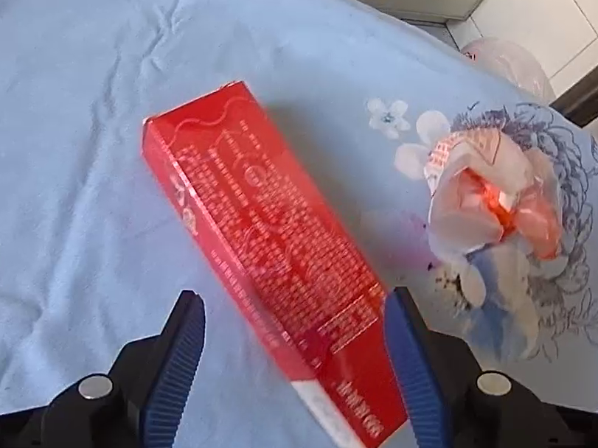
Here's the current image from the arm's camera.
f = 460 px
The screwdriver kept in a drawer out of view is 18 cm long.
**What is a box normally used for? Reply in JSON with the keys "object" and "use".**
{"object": "box", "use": "holding and protecting items"}

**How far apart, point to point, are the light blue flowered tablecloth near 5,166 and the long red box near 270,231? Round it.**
11cm.

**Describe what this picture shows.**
A robot gripper is positioned around a long red box lying on a flowered cloth, with a crumpled white and orange wrapper or bag nearby.

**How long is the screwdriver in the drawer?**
18 cm

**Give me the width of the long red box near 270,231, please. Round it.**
5cm.

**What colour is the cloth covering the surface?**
Light blue

